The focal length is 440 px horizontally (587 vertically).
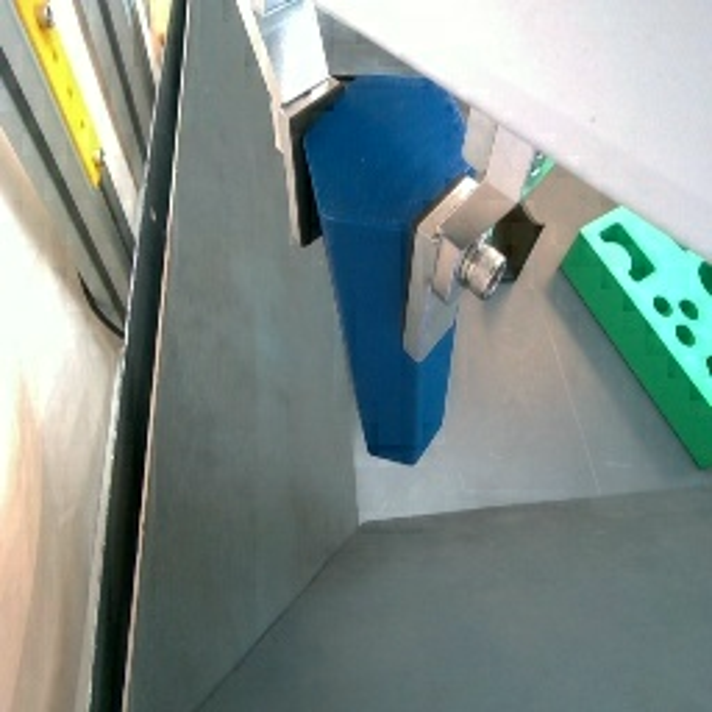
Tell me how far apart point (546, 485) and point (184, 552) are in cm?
34.5

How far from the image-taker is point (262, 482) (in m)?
0.318

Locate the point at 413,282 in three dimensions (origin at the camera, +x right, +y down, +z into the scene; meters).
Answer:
(0.018, -0.015, 0.120)

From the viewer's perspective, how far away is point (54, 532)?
34.2cm

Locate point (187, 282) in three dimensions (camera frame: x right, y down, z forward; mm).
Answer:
(-118, -41, 319)

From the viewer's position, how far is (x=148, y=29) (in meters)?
0.547

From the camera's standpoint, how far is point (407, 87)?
0.139m

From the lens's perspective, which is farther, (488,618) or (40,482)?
(40,482)

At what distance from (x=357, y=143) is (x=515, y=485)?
14.66 inches

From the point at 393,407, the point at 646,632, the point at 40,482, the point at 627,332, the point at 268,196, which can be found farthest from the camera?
the point at 627,332

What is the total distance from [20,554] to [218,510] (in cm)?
13.6

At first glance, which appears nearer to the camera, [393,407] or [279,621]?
[393,407]

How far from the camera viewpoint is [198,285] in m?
0.326

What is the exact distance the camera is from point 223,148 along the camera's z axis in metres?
0.402

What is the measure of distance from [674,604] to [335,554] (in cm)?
24.3

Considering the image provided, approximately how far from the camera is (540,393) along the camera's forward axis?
47.5 centimetres

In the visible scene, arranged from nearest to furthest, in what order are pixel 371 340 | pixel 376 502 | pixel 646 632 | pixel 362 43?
pixel 371 340 → pixel 646 632 → pixel 376 502 → pixel 362 43

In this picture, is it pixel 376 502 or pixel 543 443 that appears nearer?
pixel 376 502

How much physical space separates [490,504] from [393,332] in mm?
324

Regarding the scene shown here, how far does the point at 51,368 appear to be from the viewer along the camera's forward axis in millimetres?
375

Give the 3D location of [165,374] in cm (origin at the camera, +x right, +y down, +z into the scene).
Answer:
(-11.9, 0.9, 28.2)

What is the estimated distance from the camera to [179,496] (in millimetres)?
264

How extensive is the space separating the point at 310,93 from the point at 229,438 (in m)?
0.217
